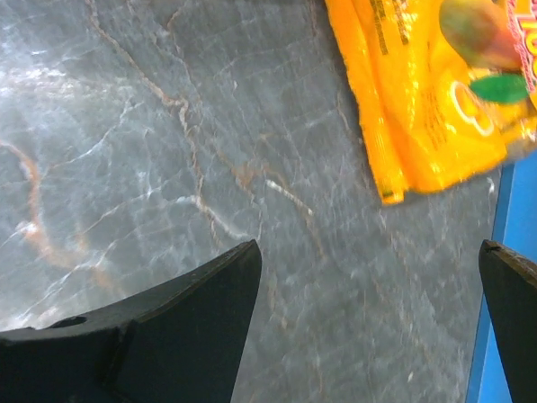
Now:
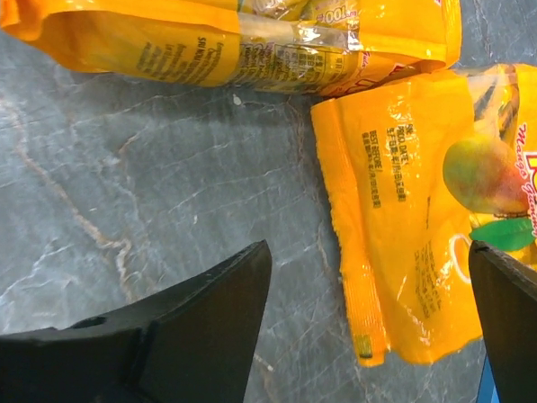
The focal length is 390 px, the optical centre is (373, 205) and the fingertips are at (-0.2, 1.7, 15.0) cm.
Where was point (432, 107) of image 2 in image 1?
out of view
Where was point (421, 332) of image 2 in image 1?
[432, 161]
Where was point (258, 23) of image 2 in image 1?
out of view
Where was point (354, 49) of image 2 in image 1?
out of view
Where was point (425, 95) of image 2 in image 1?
out of view
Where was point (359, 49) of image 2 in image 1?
out of view
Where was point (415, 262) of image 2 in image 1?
[421, 99]
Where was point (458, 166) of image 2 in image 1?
[453, 18]
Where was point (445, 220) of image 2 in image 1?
[445, 67]
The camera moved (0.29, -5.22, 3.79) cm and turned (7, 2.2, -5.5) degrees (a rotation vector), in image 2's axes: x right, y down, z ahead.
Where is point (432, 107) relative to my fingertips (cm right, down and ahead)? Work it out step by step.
In image 1: out of view, so can't triangulate
Depth ≈ 16.5 cm
Right of the camera = (x - centre x) · depth / focal length = (432 - 373) · 16.5 / 390 = 2.5 cm
Down from the camera = (y - centre y) · depth / focal length = (107 - 205) · 16.5 / 390 = -4.1 cm
From the fingertips = (right, down, depth) - fingertips = (2.5, -4.1, 16.5) - (-0.2, 1.7, 15.0) = (2.7, -5.8, 1.5) cm
Between the fingers? no
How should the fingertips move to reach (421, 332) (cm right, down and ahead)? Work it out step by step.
In image 1: (432, 161)
Lens distortion: small
Without the rotation = (432, 161) rotated by (-7, -2.2, 5.5) degrees = (418, 214)
Shift in y = 214 - 332 = -118 px
Pixels from centre = 214 - 205 = 9 px
Depth = (focal length · move down - pixels from centre · move ahead) / shift = (390 · (-5.22) - 9 · 3.79) / (-118) = (-2035.8 - 34.11) / (-118) = -2069.91 / (-118) = 17.5 cm
Right of the camera = (x - centre x) · depth / focal length = (421 - 373) · 17.5 / 390 = 2.2 cm
Down from the camera = (y - centre y) · depth / focal length = (332 - 205) · 17.5 / 390 = 5.7 cm
From the fingertips = (right, down, depth) - fingertips = (2.2, 5.7, 17.5) - (-0.2, 1.7, 15.0) = (2.4, 4.0, 2.5) cm
Between the fingers? no
